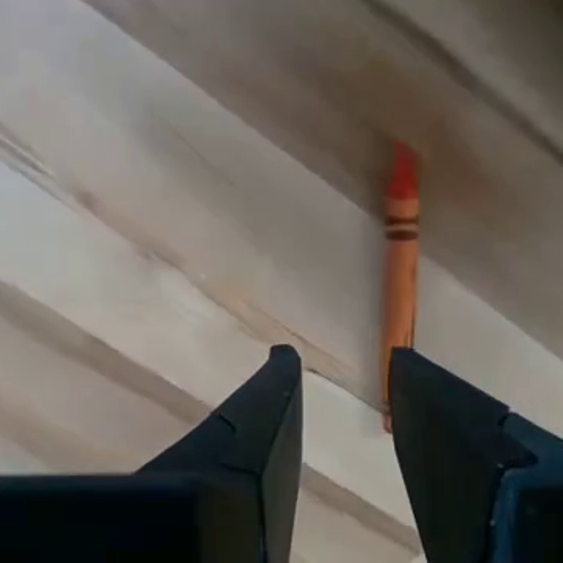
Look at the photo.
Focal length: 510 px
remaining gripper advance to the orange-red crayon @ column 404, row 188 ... 42 millimetres.
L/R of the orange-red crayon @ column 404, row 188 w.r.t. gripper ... Right.
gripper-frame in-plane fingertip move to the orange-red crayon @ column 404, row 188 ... Right: 17 millimetres; up: 31 millimetres.
